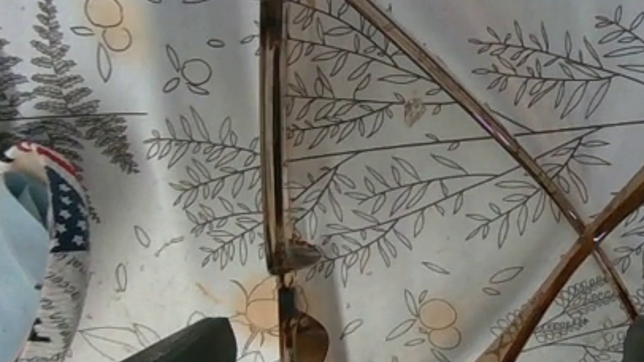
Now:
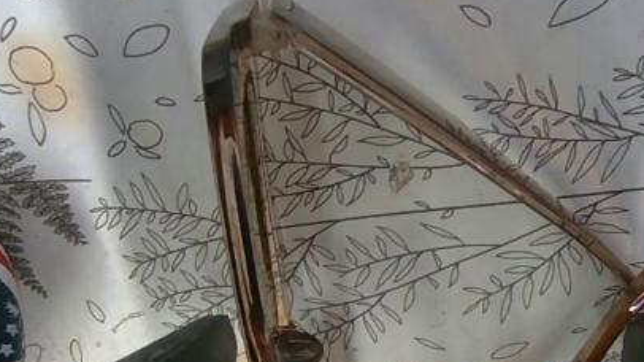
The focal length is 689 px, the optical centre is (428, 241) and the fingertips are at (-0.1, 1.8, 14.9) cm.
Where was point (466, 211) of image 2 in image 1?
[470, 143]
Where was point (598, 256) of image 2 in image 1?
[584, 186]
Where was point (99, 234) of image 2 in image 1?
[150, 163]
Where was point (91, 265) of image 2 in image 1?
[141, 193]
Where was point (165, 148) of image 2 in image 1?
[213, 85]
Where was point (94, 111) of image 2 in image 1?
[154, 52]
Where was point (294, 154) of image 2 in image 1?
[323, 91]
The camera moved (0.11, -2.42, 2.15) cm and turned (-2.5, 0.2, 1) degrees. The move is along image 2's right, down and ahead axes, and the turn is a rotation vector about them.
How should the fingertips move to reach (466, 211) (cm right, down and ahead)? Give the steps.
Same point in image 1: (470, 143)
Lens distortion: small
With the camera's turn undone = (470, 143) rotated by (2.5, -0.2, -1) degrees = (466, 111)
Parallax in y = 111 - 211 = -100 px
Pixels from centre = 111 - 241 = -130 px
Depth = (focal length * move down - pixels from centre * move ahead) / parallax = (689 * (-2.42) - (-130) * 2.15) / (-100) = (-1667.38 - (-279.5)) / (-100) = -1387.88 / (-100) = 13.9 cm
Right of the camera = (x - centre x) * depth / focal length = (466 - 428) * 13.9 / 689 = 0.8 cm
Down from the camera = (y - centre y) * depth / focal length = (211 - 241) * 13.9 / 689 = -0.6 cm
Offset = (right, down, depth) - fingertips = (0.8, -0.6, 13.9) - (-0.1, 1.8, 14.9) = (0.9, -2.4, -1.0) cm
Between the fingers? no
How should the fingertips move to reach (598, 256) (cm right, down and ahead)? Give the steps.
Same point in image 1: (584, 186)
Lens distortion: small
With the camera's turn undone = (584, 186) rotated by (2.5, -0.2, -1) degrees = (581, 153)
Parallax in y = 153 - 256 = -103 px
Pixels from centre = 153 - 241 = -88 px
Depth = (focal length * move down - pixels from centre * move ahead) / parallax = (689 * (-2.42) - (-88) * 2.15) / (-103) = (-1667.38 - (-189.2)) / (-103) = -1478.18 / (-103) = 14.4 cm
Right of the camera = (x - centre x) * depth / focal length = (598 - 428) * 14.4 / 689 = 3.6 cm
Down from the camera = (y - centre y) * depth / focal length = (256 - 241) * 14.4 / 689 = 0.3 cm
Offset = (right, down, depth) - fingertips = (3.6, 0.3, 14.4) - (-0.1, 1.8, 14.9) = (3.7, -1.5, -0.5) cm
Between the fingers? maybe
